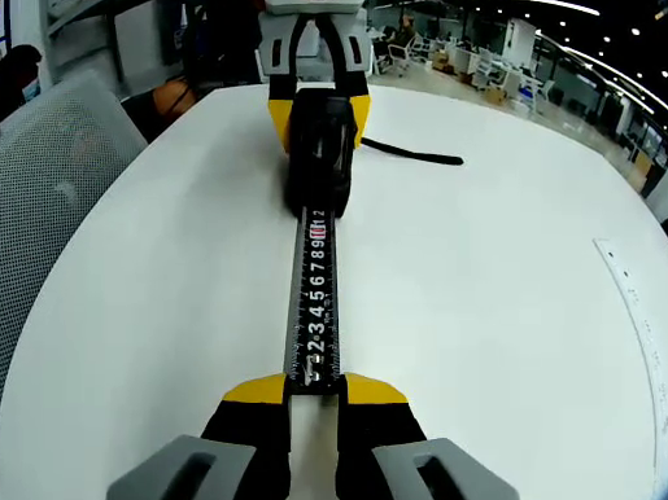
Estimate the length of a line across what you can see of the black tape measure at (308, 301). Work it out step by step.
Physical size ≈ 2.5 cm
Opposite edges: (291, 301), (336, 301)
Size in pixels = 336 - 291 = 45 px
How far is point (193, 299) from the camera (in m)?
0.158
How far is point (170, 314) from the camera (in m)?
0.150
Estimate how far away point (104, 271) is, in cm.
16.9
